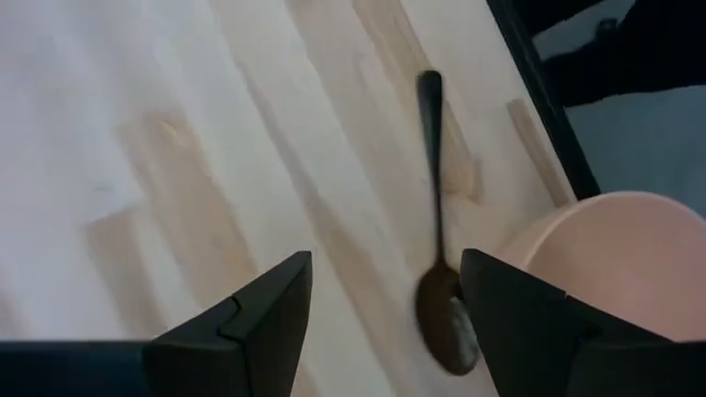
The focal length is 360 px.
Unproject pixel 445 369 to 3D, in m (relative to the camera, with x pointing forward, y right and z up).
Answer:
(0.245, 0.061, -0.116)

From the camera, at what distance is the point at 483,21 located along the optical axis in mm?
263

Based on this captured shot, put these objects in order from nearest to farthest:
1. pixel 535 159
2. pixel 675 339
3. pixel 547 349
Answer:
1. pixel 547 349
2. pixel 675 339
3. pixel 535 159

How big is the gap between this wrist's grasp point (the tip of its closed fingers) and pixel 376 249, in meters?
0.135

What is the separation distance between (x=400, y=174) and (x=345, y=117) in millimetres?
55

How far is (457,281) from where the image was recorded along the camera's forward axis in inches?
9.62

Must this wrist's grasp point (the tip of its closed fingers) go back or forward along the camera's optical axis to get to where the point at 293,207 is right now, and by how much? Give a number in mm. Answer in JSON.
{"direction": "forward", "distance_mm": 127}

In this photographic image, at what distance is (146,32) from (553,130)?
293mm

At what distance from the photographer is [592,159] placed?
0.921ft

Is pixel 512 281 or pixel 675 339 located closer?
pixel 512 281

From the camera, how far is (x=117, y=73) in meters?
0.224

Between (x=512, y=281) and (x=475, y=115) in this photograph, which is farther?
(x=475, y=115)

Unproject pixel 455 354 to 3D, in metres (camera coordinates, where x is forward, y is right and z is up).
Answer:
(0.230, 0.064, -0.099)

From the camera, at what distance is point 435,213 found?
0.824ft

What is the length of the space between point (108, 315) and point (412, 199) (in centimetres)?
20.6

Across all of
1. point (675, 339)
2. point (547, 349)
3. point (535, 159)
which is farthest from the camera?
point (535, 159)

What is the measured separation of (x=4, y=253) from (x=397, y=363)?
0.252 meters

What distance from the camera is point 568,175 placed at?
27.0cm

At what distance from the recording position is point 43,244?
8.40 inches

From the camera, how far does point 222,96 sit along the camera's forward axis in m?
0.233

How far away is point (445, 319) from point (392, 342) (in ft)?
0.131

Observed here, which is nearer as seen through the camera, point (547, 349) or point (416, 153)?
point (547, 349)

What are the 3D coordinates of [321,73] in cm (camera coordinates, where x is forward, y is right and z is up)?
(24.3, -2.4, 8.8)

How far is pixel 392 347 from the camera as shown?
0.243 meters

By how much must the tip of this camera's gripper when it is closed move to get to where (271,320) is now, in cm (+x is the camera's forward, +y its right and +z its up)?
(-3.9, -2.7, -0.5)

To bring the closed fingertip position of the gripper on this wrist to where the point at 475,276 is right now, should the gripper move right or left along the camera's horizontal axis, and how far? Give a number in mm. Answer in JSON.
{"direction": "right", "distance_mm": 22}
